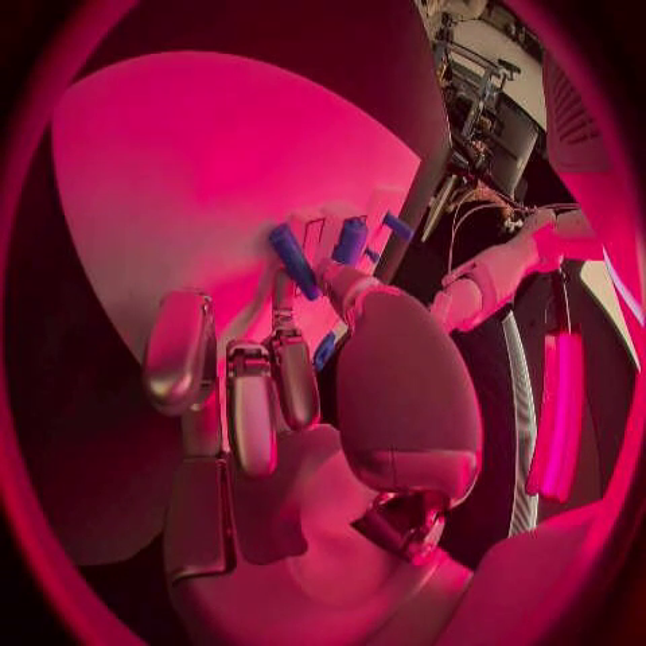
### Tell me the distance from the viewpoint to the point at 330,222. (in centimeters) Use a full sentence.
The z-distance from the camera to the point at 330,222 is 12.6 cm.

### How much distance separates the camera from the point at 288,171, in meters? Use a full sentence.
The point at 288,171 has a depth from the camera of 0.090 m.

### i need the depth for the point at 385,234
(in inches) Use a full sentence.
The camera sees the point at 385,234 at a depth of 11.7 in.

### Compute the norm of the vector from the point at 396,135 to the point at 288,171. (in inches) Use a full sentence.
Taking depth into account, the point at 396,135 and the point at 288,171 are 5.9 in apart.

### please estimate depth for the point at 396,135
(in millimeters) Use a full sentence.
In this image, the depth of the point at 396,135 is roughly 145 mm.

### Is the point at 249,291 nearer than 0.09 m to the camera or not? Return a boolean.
false

